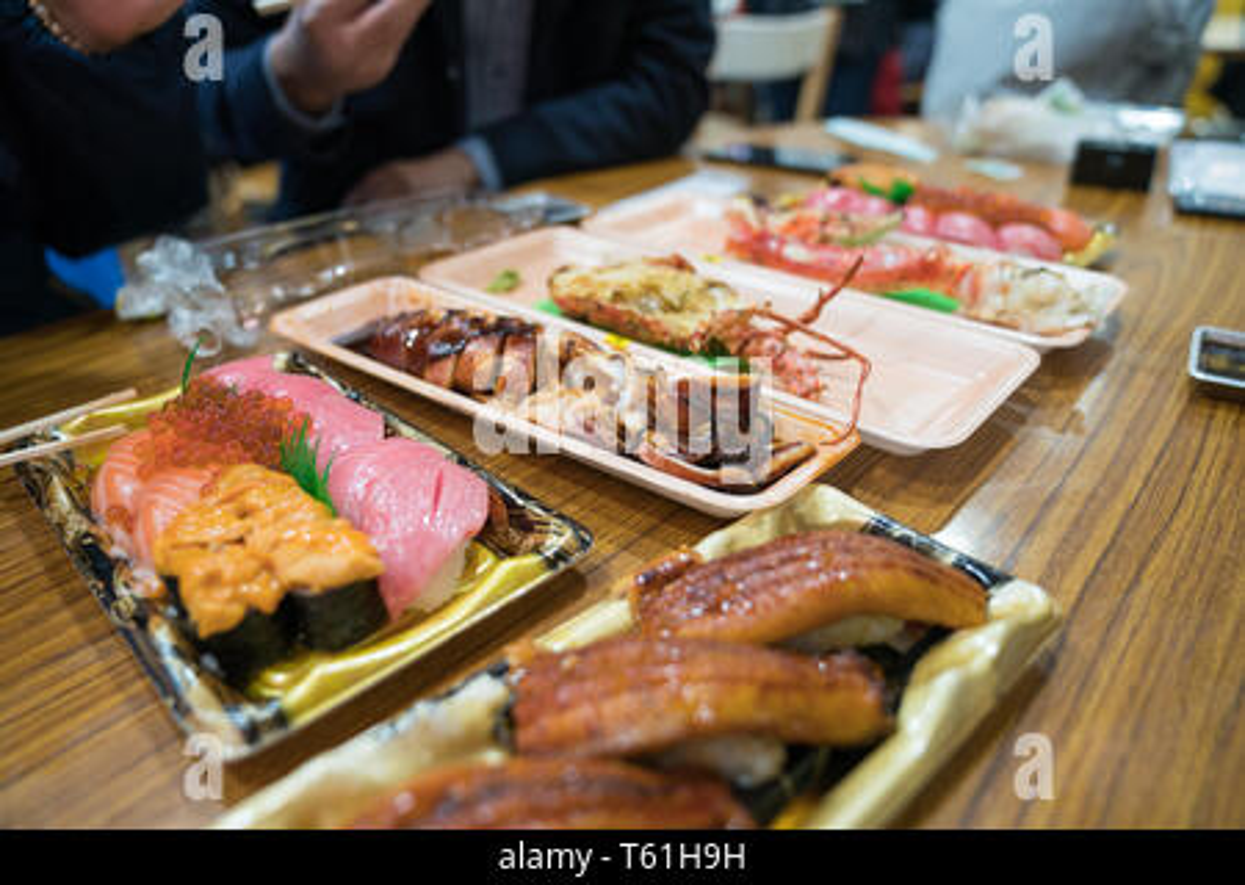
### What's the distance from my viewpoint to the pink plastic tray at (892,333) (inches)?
14.9 in

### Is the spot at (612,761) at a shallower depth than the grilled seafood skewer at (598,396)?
Yes

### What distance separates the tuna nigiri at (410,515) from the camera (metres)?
0.244 m

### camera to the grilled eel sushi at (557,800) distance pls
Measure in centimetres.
18.0 cm

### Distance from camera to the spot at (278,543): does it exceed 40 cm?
No

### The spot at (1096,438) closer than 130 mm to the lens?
No

